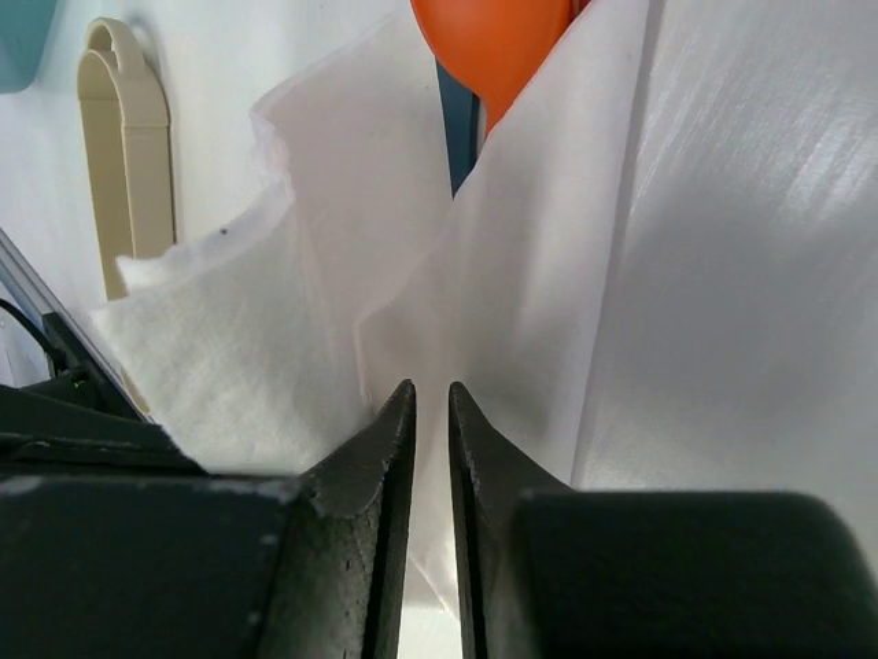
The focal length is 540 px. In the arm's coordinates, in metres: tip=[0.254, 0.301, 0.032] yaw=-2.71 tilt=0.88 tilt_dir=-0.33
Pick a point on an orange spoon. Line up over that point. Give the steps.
Orange spoon: pixel (491, 44)
Spot straight below the gripper: (455, 382)
Error right in the picture ≈ 0.015 m
Error up in the picture ≈ 0.086 m
Picture right, in the arm's axes = (cos(yaw), sin(yaw)) = (cos(-2.71), sin(-2.71)) = (-0.908, -0.418)
Picture up, in the arm's axes = (-sin(yaw), cos(yaw)) = (0.418, -0.908)
Move = error right · picture right + error up · picture up = 0.015 · (-0.908, -0.418) + 0.086 · (0.418, -0.908) = (0.022, -0.084) m
Goal = tip + move = (0.254, 0.301) + (0.022, -0.084) = (0.276, 0.217) m
Length of the move = √(0.022² + (-0.084)²) = 0.087 m
Already lined up (within 0.02 m)? 0.087 ≥ 0.02, so no
